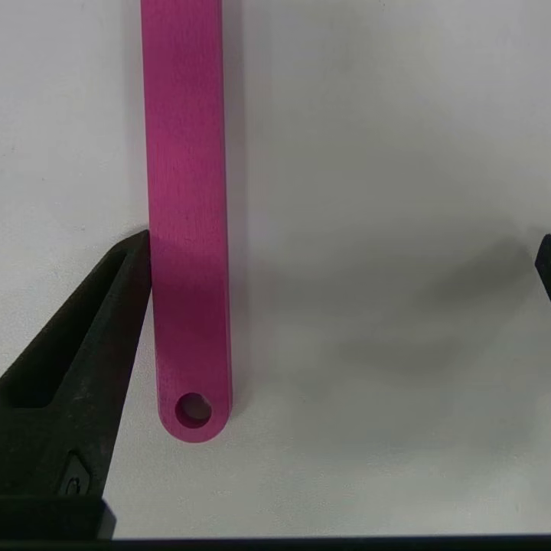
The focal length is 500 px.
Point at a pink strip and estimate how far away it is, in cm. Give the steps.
Pixel: (190, 154)
Edge pixels: (150, 221), (226, 219)
Size in the image = sqrt((226 - 150)**2 + (221 - 219)**2) = 76 px
Physical size ~ 1.8 cm
Distance from the camera = focal length * physical size / size in the image = 500 * 1.8 / 76 = 11.8 cm
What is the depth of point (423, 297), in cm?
12.8
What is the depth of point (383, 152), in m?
0.126
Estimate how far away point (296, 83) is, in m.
0.124
